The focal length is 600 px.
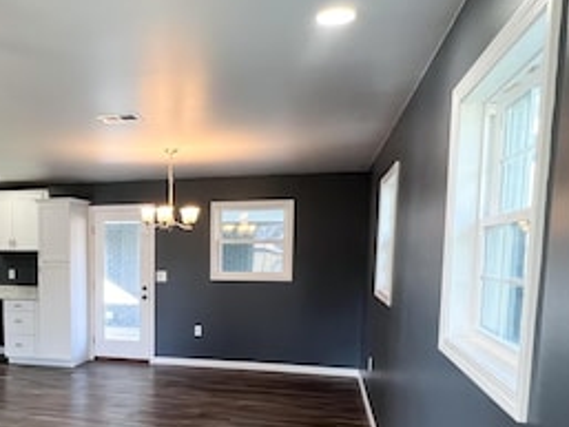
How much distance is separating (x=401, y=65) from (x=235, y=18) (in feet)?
3.36

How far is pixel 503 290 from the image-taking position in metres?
2.23

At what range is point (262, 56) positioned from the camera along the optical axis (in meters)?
2.89

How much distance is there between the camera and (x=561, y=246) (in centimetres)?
137

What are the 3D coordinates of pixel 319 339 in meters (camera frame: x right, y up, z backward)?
(0.36, -1.49, -7.12)

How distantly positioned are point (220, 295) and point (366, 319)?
1.78 m

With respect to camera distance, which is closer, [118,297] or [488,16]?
[488,16]

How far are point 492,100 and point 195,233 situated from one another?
17.5 ft

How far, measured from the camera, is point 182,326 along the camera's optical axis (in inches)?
286

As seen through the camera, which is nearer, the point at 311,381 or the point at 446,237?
the point at 446,237

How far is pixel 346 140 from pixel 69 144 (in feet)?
7.32

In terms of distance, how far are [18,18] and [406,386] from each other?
8.40 feet

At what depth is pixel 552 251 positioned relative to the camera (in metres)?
1.41

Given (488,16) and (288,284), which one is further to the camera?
(288,284)

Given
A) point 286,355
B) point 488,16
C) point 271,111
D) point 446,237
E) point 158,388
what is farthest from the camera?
point 286,355

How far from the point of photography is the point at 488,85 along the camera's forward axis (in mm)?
2207

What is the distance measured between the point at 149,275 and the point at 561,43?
6.42 m

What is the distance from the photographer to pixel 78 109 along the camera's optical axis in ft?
12.0

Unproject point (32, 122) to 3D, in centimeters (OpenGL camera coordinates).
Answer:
(-172, 62, -394)

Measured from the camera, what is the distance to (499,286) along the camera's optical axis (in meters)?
2.27

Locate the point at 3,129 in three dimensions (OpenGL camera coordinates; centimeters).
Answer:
(-200, 61, -408)

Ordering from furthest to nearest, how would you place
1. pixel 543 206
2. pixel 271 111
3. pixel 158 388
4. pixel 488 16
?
pixel 158 388, pixel 271 111, pixel 488 16, pixel 543 206

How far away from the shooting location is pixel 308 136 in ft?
16.1
